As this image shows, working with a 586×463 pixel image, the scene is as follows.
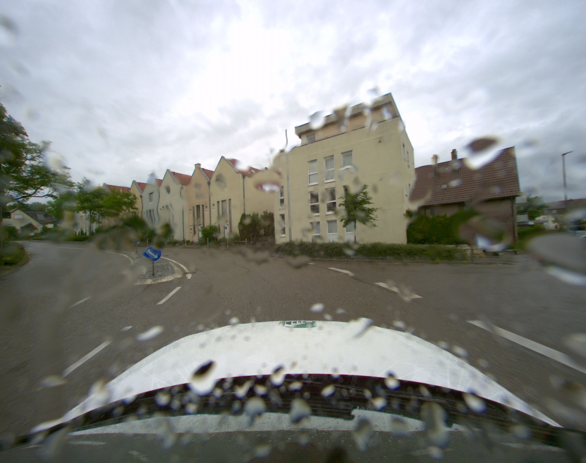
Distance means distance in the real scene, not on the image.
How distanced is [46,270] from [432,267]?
749 inches

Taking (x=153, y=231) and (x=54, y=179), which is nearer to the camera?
(x=54, y=179)

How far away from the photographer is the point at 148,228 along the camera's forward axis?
33616 millimetres

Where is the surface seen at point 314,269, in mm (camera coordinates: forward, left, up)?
(9102, -830, -1500)

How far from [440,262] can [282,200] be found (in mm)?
15953

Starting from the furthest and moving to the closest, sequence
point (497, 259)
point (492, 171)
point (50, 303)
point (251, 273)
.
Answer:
point (492, 171) > point (497, 259) > point (251, 273) > point (50, 303)

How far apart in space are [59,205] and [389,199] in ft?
166

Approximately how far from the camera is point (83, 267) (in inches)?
501

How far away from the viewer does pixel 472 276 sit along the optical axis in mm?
7431

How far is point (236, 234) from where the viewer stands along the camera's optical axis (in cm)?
2563

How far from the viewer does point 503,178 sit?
23.5 m

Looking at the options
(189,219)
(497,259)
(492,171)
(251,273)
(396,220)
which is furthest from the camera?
(189,219)

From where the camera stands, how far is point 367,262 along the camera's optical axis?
1130 centimetres

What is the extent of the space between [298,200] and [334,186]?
3684 mm

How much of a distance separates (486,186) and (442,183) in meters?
4.22

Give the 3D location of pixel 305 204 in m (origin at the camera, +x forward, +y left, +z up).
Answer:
(21.40, -1.13, 2.47)

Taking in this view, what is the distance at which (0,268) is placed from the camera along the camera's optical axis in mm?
13204

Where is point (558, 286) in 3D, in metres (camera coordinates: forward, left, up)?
(6.05, -6.99, -1.42)

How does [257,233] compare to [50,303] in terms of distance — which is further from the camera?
[257,233]

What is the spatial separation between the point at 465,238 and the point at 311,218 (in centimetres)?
1140

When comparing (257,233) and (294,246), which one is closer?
(294,246)

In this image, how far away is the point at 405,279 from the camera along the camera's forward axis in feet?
22.5

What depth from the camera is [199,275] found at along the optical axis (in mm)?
9168
